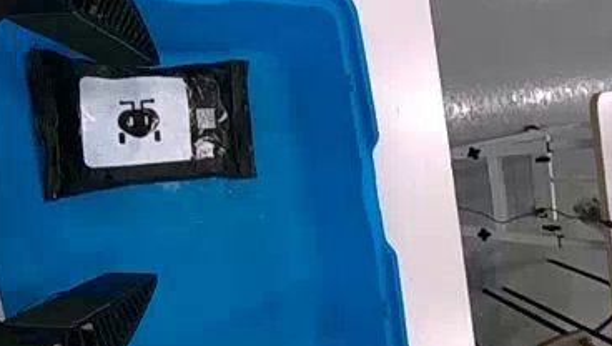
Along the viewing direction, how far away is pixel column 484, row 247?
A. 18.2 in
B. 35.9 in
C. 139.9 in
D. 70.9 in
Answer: D. 70.9 in
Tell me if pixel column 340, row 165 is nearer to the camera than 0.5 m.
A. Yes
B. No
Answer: A. Yes
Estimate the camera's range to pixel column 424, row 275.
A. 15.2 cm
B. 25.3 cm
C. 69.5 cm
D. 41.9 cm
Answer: D. 41.9 cm
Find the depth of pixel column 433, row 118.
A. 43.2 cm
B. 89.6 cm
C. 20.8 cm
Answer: A. 43.2 cm
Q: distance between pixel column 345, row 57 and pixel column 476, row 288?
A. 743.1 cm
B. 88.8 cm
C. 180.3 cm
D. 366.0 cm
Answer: C. 180.3 cm
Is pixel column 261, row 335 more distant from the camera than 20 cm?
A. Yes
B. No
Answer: A. Yes
